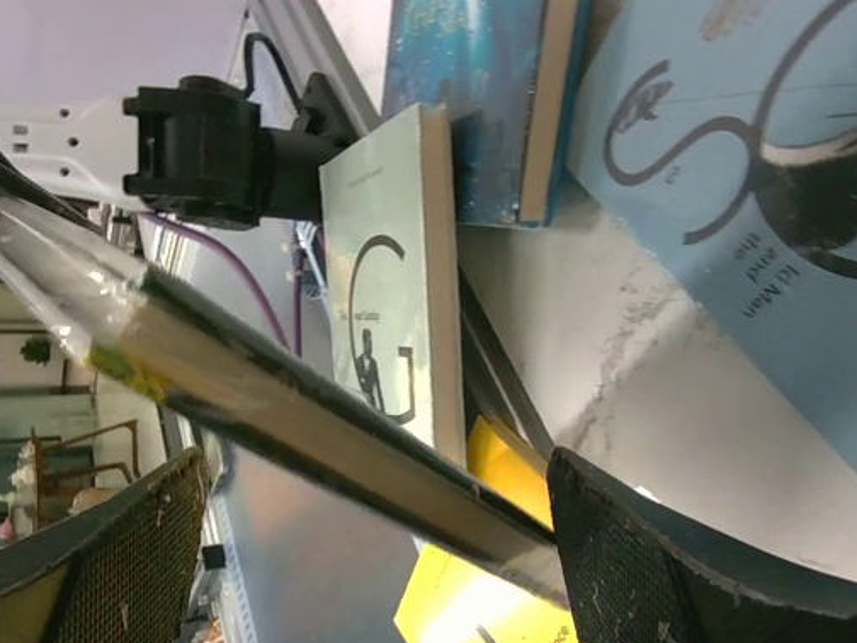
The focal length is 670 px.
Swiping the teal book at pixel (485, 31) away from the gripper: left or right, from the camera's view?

Right

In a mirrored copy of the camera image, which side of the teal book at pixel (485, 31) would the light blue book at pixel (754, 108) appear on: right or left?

Left

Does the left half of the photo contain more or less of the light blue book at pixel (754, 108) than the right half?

Less

